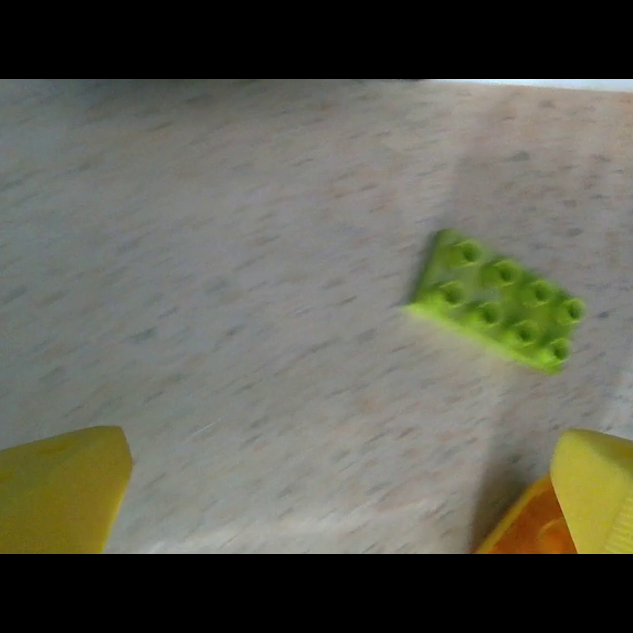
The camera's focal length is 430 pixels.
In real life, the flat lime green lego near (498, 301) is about 2.5 in long.
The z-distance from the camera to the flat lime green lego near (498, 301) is 6.1 in.
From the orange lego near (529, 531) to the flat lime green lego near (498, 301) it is 3.3 in.
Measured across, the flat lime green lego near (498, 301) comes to 1.3 in.
